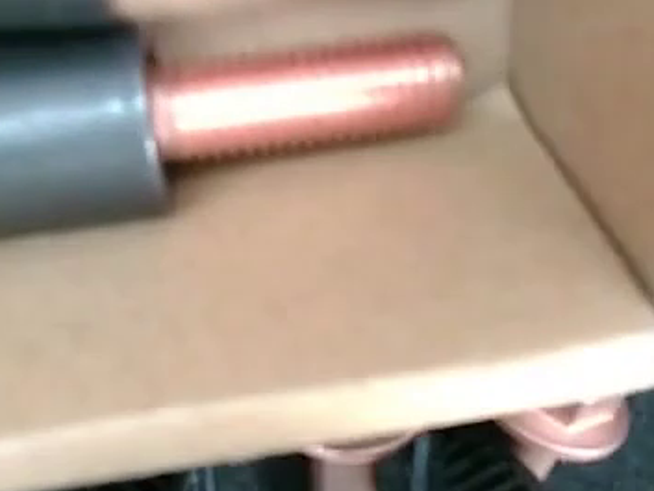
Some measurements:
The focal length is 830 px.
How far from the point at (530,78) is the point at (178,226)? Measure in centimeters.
Around 4.1 cm.
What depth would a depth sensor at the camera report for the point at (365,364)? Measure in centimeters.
Around 6.7 cm.
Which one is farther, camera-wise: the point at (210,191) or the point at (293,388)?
The point at (210,191).
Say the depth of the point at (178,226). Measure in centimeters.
Around 8.4 cm.
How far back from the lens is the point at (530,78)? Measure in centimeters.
Around 9.2 cm.
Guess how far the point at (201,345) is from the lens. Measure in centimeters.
Around 7.1 cm.
